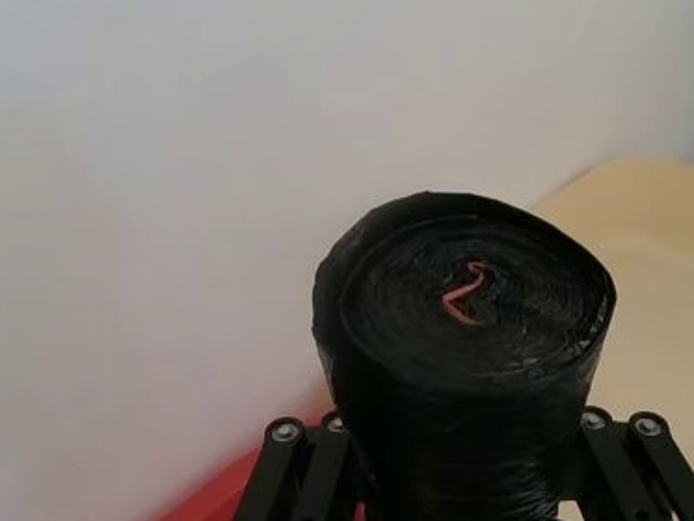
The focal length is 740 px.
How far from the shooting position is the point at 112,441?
1.067 feet

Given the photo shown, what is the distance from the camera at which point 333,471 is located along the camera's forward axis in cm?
14.4

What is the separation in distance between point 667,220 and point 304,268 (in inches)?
14.34

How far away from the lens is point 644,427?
5.75 inches

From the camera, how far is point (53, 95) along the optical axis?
10.01 inches

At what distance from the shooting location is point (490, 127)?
1.488 ft

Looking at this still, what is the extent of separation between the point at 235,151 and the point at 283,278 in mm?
76

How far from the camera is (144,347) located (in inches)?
12.61

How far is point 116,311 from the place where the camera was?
0.994 feet

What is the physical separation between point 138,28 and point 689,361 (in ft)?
1.414

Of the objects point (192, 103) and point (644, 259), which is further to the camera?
point (644, 259)

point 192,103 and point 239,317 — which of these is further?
point 239,317

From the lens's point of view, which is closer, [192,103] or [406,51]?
[192,103]

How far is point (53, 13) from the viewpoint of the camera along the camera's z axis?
0.245 m

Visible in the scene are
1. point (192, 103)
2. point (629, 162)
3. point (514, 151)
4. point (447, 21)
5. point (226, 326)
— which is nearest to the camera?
point (192, 103)

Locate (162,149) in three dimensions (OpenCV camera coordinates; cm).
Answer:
(-6.9, -4.2, 29.2)

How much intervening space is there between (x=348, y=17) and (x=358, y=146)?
6.4 centimetres

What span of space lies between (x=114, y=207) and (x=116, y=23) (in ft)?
0.214

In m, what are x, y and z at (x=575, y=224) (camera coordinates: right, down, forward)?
(0.185, -0.030, 0.578)

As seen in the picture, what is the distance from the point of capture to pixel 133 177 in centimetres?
28.7

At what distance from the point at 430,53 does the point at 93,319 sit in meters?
0.214

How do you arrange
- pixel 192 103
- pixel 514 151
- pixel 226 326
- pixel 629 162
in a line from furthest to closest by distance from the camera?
pixel 629 162
pixel 514 151
pixel 226 326
pixel 192 103

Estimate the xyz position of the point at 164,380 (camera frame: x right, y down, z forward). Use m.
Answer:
(-0.080, 0.054, 0.336)
